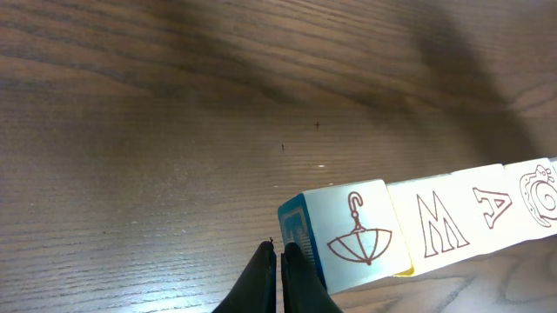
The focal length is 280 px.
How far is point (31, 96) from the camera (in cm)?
16.6
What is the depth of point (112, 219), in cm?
17.6
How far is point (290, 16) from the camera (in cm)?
24.2
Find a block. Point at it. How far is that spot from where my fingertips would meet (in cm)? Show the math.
Where the fingertips would meet: at (278, 257), depth ≈ 9.5 cm
Block: at (337, 218), depth ≈ 8.9 cm
Forward = object depth − fingertip depth = 8.9 − 9.5 = -0.6 cm
Right of the fingertips ≈ 1.9 cm
Down from the fingertips ≈ -1.4 cm
Straight-line distance = √(forward² + right² + down²) = √((-0.6)² + 1.9² + (-1.4)²) = 2.4 cm
